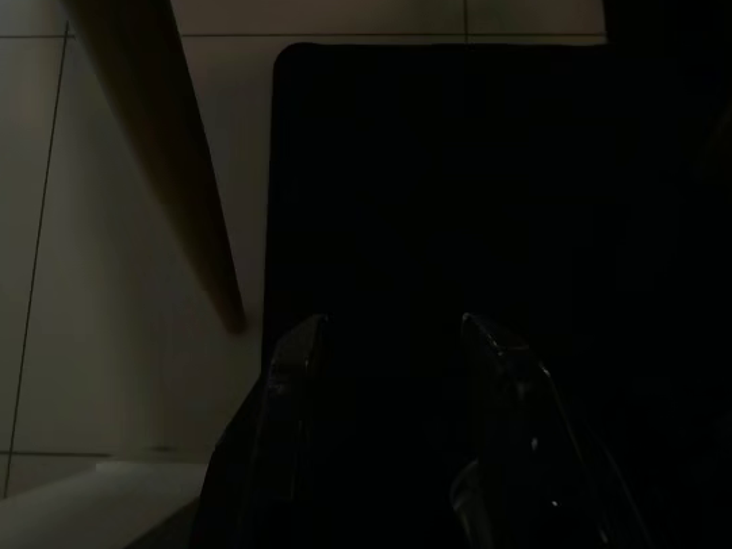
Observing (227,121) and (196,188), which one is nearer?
(196,188)

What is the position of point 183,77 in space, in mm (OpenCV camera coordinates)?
(-109, -117, 325)

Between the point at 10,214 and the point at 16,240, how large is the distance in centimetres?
4.1

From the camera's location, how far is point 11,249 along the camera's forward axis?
2.506 ft

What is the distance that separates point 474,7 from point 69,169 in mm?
643

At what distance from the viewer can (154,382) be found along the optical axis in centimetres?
72.1

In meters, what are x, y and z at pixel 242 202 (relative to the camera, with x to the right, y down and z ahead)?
(-0.172, -0.100, 0.766)

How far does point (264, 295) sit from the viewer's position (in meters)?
0.728

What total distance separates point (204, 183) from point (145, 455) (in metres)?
0.452

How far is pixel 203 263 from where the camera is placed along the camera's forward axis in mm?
506

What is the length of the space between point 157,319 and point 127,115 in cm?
45.6

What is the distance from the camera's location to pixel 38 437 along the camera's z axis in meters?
0.713

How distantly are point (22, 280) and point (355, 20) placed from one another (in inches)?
23.94

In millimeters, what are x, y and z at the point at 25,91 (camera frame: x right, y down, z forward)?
(-518, -278, 822)

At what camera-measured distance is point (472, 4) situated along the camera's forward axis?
82.2cm

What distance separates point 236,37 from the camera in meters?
0.826

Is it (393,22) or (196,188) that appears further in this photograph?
(393,22)

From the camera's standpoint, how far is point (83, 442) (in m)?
0.710

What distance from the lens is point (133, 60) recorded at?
11.47 inches

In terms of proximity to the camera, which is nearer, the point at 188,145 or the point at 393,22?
the point at 188,145

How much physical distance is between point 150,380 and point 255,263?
0.675 ft
